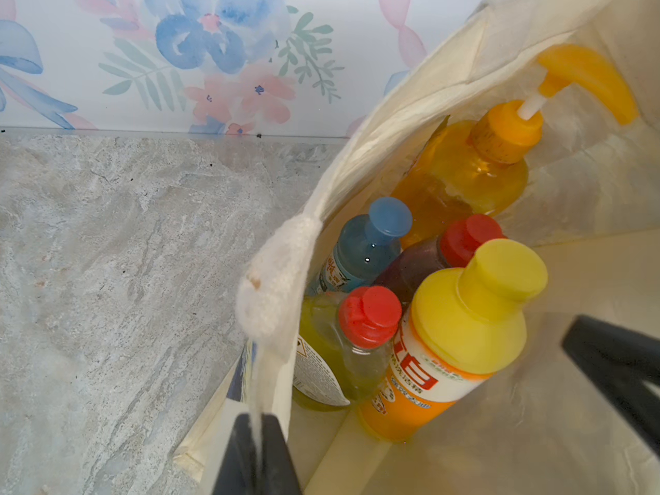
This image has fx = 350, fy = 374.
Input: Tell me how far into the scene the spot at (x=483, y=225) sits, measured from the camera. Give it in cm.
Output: 23.4 cm
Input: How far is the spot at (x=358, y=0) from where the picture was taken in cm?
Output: 38.0 cm
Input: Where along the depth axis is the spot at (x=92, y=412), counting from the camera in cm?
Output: 29.1 cm
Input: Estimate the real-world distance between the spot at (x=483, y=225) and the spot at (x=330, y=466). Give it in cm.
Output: 23.6 cm
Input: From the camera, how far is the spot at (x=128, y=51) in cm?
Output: 35.4 cm
